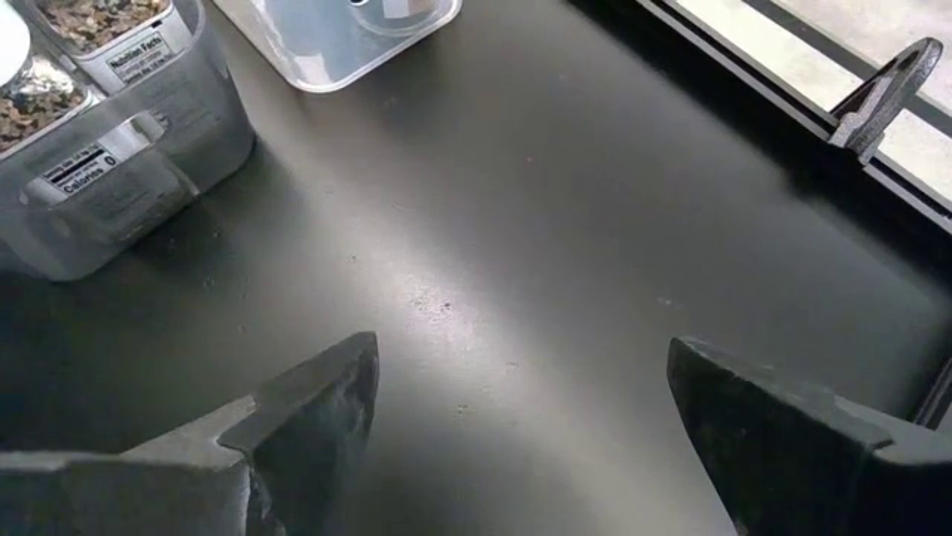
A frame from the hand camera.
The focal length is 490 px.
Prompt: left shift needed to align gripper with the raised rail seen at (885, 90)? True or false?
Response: false

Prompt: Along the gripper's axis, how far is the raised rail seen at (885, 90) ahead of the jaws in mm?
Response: 195 millimeters.

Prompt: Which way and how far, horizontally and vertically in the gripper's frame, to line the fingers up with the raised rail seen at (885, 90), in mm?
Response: Right by 216 millimeters and up by 56 millimeters.

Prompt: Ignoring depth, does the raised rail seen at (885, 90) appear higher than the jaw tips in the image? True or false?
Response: True.

